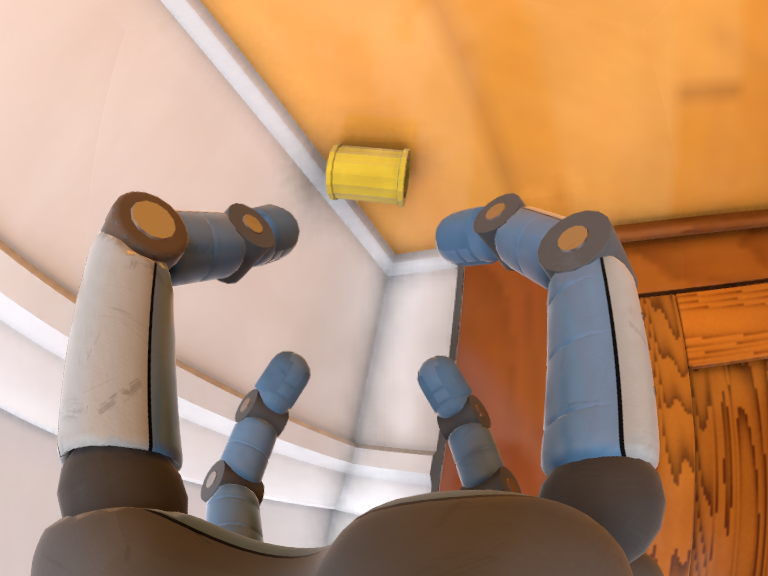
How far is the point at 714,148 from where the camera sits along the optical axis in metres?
0.220

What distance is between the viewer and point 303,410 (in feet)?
0.961

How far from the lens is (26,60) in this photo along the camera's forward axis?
11.1cm

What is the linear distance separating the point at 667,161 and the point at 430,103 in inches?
8.18

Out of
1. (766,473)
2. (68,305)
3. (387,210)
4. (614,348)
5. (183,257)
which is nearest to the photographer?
(614,348)

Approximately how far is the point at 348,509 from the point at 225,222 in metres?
0.318

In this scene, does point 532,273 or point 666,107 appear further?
point 666,107

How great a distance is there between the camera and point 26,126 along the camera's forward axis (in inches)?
4.69

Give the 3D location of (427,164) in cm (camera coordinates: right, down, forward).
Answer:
(3.8, -10.7, 31.9)

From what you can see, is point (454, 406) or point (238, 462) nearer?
point (238, 462)

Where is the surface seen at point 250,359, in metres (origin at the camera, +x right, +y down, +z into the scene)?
(-0.093, 0.050, 0.252)

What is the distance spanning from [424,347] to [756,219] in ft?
1.218

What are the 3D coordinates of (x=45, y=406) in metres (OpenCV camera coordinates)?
(-0.167, 0.058, 0.129)

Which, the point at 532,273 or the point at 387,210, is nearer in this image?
the point at 532,273

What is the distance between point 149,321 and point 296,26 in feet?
0.823

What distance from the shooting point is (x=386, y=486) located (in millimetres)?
311

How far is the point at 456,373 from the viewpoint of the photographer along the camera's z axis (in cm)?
18.1

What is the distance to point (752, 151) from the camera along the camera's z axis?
204 mm

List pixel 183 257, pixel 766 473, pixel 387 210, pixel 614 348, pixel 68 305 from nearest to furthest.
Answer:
pixel 614 348 < pixel 183 257 < pixel 68 305 < pixel 766 473 < pixel 387 210

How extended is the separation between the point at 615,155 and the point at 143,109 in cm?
34.7

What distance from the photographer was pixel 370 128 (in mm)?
296

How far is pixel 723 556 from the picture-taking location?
0.149m

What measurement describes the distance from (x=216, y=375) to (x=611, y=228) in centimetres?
22.8
